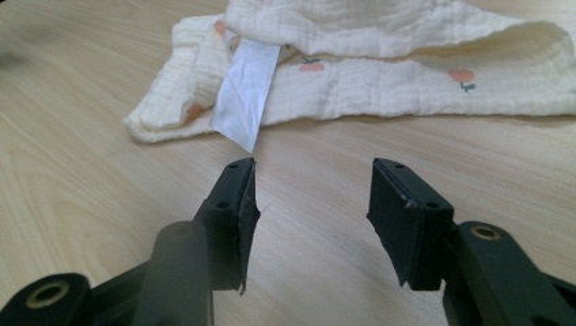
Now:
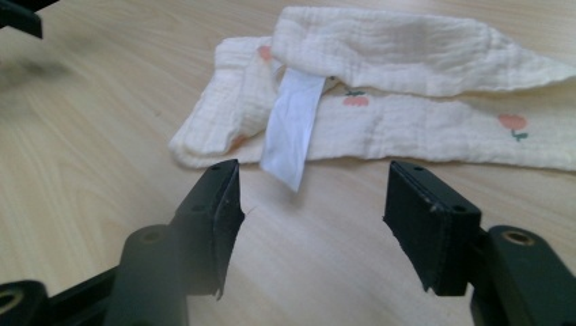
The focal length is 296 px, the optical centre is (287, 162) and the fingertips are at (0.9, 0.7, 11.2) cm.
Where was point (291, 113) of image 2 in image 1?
[245, 80]
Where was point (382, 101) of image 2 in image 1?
[337, 65]
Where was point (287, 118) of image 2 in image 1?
[241, 85]
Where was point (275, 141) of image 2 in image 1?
[227, 105]
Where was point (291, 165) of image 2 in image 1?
[244, 127]
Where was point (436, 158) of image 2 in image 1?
[389, 113]
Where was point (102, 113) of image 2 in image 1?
[57, 99]
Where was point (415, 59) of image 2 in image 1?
[367, 22]
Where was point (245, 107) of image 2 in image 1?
[198, 77]
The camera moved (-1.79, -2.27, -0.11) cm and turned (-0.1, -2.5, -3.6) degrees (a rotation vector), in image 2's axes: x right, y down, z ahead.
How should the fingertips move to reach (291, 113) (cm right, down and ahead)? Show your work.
Match in image 1: (245, 80)
Lens distortion: small
With the camera's turn undone = (245, 80) rotated by (0.1, 2.5, 3.6) degrees = (263, 78)
Parallax in y = 78 - 113 = -35 px
Pixels from centre = 78 - 162 = -84 px
Depth = (focal length * move down - pixels from centre * move ahead) / parallax = (296 * (-2.27) - (-84) * (-0.11)) / (-35) = (-671.92 - 9.24) / (-35) = -681.16 / (-35) = 19.5 cm
Right of the camera = (x - centre x) * depth / focal length = (291 - 287) * 19.5 / 296 = 0.3 cm
Down from the camera = (y - centre y) * depth / focal length = (113 - 162) * 19.5 / 296 = -3.2 cm
Offset = (right, down, depth) - fingertips = (0.3, -3.2, 19.5) - (0.9, 0.7, 11.2) = (-0.6, -3.9, 8.3) cm
Between the fingers? no
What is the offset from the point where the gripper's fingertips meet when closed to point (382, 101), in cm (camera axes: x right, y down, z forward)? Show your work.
Match in image 1: (337, 65)
Lens distortion: small
With the camera's turn undone = (337, 65) rotated by (0.1, 2.5, 3.6) degrees = (357, 67)
Parallax in y = 67 - 101 = -34 px
Pixels from centre = 67 - 162 = -95 px
Depth = (focal length * move down - pixels from centre * move ahead) / parallax = (296 * (-2.27) - (-95) * (-0.11)) / (-34) = (-671.92 - 10.45) / (-34) = -682.37 / (-34) = 20.1 cm
Right of the camera = (x - centre x) * depth / focal length = (382 - 287) * 20.1 / 296 = 6.5 cm
Down from the camera = (y - centre y) * depth / focal length = (101 - 162) * 20.1 / 296 = -4.1 cm
Offset = (right, down, depth) - fingertips = (6.5, -4.1, 20.1) - (0.9, 0.7, 11.2) = (5.6, -4.8, 8.9) cm
Between the fingers? no
